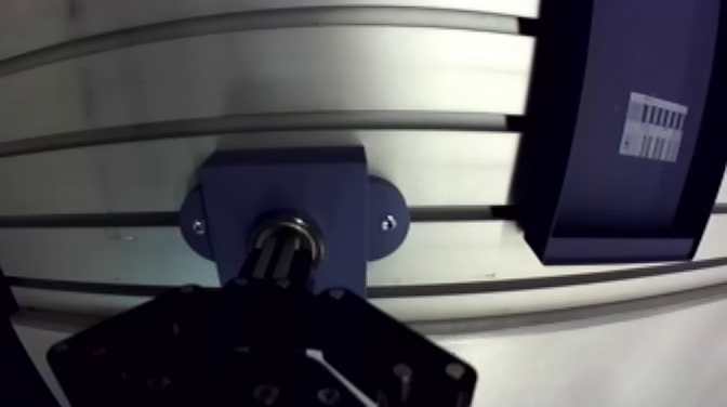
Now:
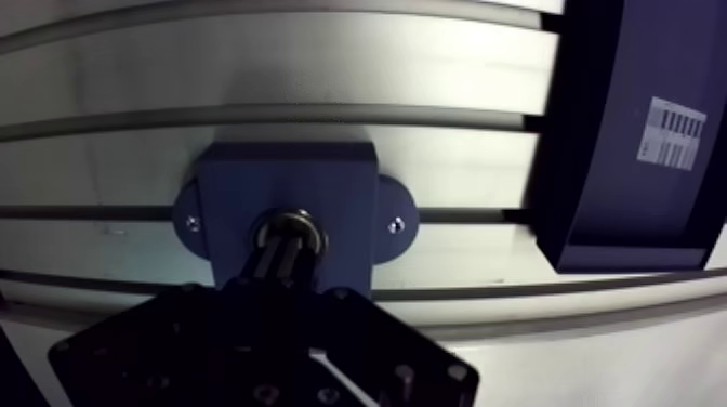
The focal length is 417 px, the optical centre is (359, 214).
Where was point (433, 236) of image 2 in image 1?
[423, 233]
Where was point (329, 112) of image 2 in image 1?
[322, 119]
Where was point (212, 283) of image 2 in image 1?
[217, 283]
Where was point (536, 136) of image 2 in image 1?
[518, 135]
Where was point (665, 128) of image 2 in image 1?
[646, 122]
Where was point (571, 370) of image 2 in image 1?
[568, 363]
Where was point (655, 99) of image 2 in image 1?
[633, 94]
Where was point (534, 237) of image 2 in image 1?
[522, 232]
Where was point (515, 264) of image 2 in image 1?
[505, 259]
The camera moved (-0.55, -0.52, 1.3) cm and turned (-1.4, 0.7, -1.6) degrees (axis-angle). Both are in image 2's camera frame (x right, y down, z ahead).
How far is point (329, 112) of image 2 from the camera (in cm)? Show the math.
Same point in image 1: (322, 119)
Lens distortion: small
Corrected for the turn = (322, 119) rotated by (1.4, -0.7, 1.6) degrees = (319, 107)
Disparity in x = 319 − 329 = -10 px
Pixels from centre = 319 − 359 = -40 px
Depth = (focal length × move right − pixels from centre × move ahead) ÷ disparity = (417 × (-0.55) − (-40) × 1.3) ÷ (-10) = (-229.35 − (-52)) ÷ (-10) = -177.35 ÷ (-10) = 17.7 cm
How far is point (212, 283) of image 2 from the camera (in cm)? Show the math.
Same point in image 1: (217, 283)
Lens distortion: too large to triangulate
Estimated depth ≈ 21.7 cm
